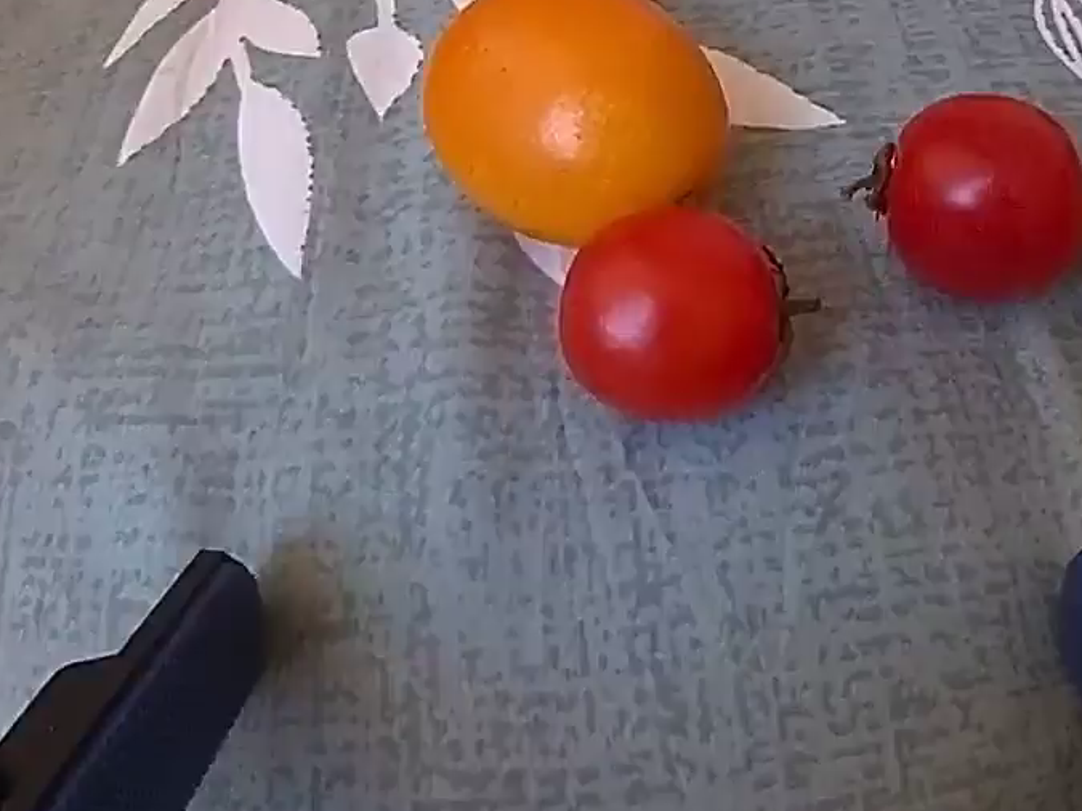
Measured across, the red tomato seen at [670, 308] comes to 2.7 cm.
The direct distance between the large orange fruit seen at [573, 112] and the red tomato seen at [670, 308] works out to 2.9 cm.
